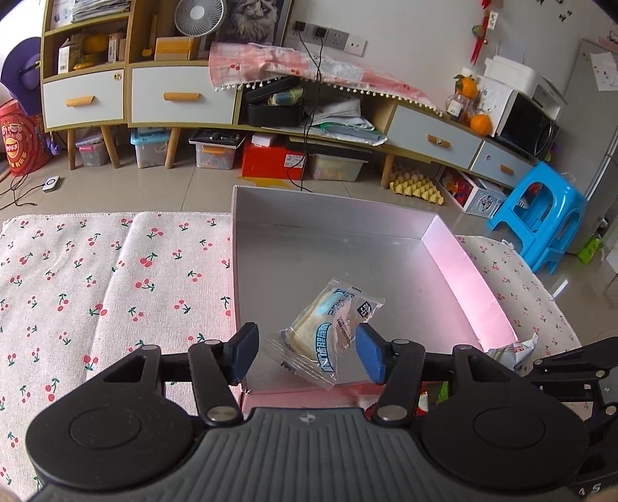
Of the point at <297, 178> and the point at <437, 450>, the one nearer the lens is the point at <437, 450>.
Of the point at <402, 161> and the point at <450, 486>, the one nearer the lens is the point at <450, 486>.
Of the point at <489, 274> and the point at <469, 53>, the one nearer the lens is the point at <489, 274>.
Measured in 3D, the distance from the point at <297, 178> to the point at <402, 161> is 64.0cm.
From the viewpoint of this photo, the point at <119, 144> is 90.0cm away.
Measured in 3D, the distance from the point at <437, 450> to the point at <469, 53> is 158.7cm.
